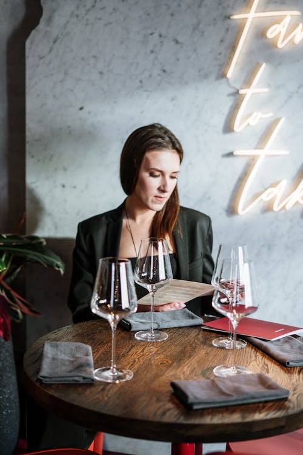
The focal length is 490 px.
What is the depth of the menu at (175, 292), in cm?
182.4
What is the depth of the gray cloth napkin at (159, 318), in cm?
171.5
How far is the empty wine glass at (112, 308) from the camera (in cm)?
118.8
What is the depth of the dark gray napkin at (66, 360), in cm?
130.0
